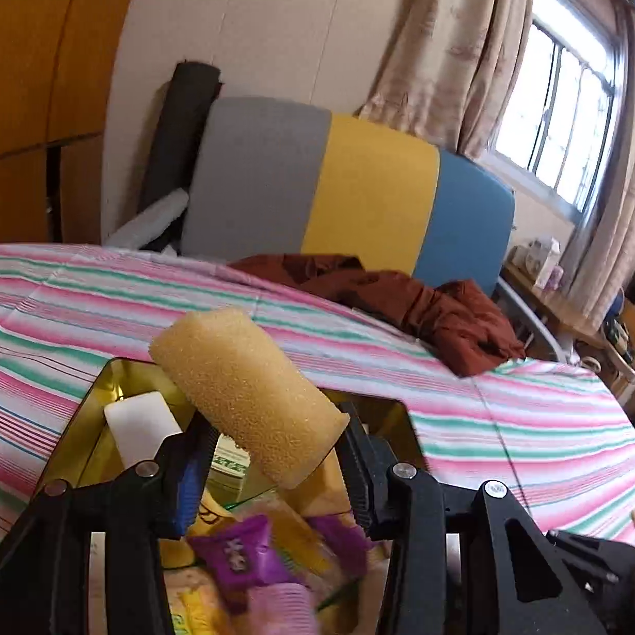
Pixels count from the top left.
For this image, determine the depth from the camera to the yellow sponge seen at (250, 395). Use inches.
Roughly 3.5 in.
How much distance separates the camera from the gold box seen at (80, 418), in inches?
Around 8.1 in.
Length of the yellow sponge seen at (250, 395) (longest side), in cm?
It's about 6.0 cm long.
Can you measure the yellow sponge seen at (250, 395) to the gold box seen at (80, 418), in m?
Roughly 0.193 m.
